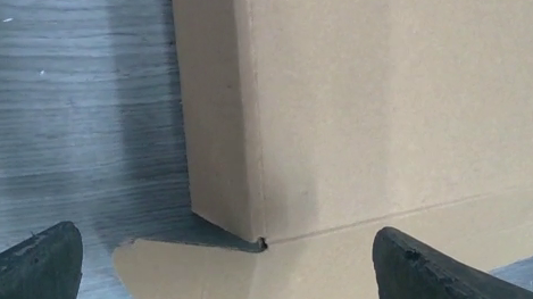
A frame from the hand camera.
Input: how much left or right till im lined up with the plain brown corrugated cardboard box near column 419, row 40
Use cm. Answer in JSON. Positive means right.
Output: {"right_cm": 7.5}
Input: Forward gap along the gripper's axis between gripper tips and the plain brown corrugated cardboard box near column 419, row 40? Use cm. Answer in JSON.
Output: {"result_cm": 8.1}
